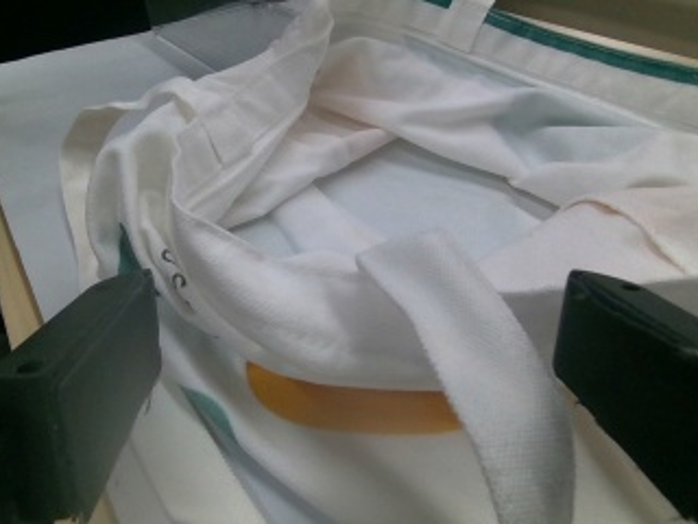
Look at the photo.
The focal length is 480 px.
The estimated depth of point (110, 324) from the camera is 7 centimetres.
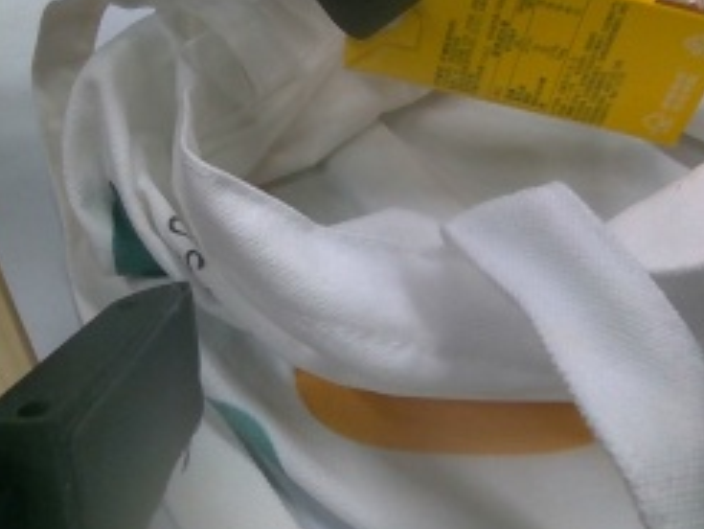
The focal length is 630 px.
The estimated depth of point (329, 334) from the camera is 14 centimetres.
